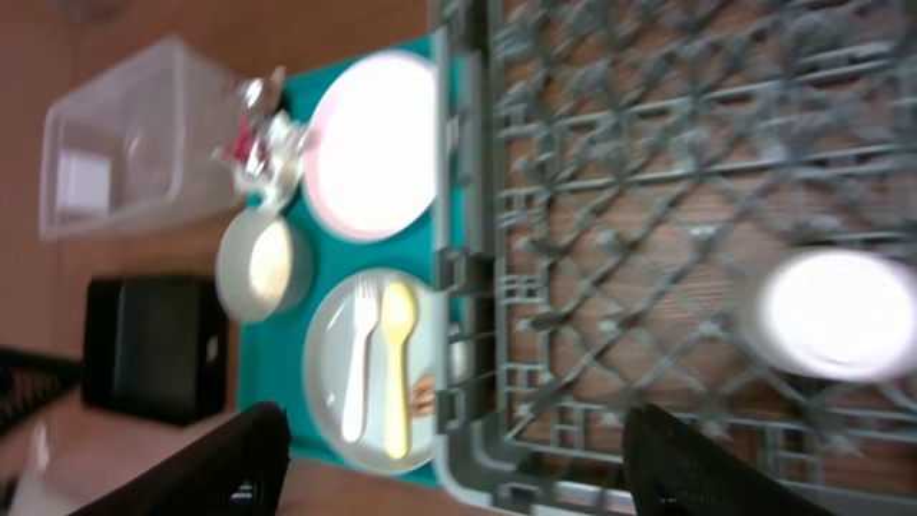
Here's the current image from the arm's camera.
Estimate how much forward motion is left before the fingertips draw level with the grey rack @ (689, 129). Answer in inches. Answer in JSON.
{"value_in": 10.5}
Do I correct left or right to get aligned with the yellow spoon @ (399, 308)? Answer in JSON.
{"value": "left"}
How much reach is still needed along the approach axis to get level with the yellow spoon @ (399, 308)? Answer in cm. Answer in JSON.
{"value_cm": 30.5}
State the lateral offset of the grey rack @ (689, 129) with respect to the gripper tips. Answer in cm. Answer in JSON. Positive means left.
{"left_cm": -16.7}
